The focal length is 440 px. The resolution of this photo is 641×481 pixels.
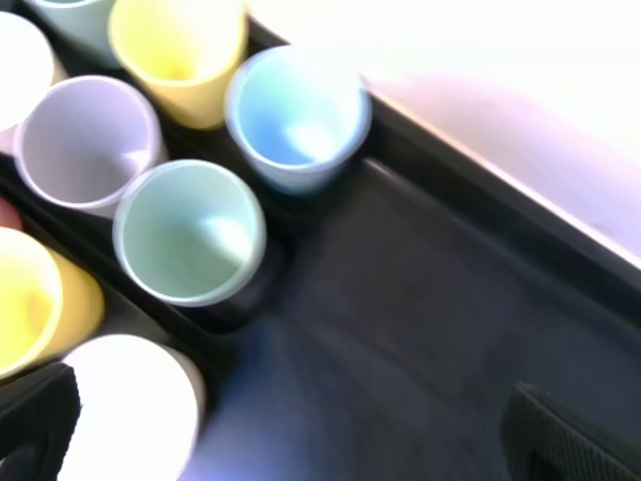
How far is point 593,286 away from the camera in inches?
12.34

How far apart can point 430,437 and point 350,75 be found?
0.237 meters

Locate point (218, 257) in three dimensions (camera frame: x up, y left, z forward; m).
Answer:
(-0.012, 0.073, 0.305)

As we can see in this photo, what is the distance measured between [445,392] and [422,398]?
0.054 feet

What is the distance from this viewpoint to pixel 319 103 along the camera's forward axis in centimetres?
26.0

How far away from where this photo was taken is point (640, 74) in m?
0.320

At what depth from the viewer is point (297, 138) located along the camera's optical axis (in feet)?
0.911

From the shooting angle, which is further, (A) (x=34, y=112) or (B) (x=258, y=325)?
(B) (x=258, y=325)

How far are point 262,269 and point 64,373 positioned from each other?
0.219 m

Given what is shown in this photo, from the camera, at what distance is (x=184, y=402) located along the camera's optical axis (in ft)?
0.672

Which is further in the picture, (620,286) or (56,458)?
(620,286)

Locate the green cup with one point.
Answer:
[190, 229]

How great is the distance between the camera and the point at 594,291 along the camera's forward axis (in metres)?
0.317

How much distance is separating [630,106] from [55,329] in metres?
0.383

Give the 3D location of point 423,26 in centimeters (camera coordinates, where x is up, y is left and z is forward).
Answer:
(15.5, -7.4, 32.2)

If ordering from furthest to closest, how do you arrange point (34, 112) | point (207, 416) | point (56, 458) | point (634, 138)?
point (634, 138) > point (207, 416) > point (34, 112) > point (56, 458)

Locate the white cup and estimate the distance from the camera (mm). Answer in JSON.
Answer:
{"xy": [124, 400], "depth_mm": 205}

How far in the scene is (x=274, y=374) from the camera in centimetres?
29.3

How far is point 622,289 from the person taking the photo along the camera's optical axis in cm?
29.8
